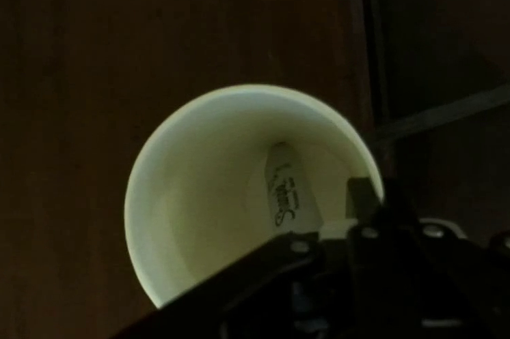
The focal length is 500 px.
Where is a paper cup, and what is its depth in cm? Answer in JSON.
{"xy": [196, 196], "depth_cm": 19.8}
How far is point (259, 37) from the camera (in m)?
0.275
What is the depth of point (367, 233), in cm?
12.7
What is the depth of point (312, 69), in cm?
26.9
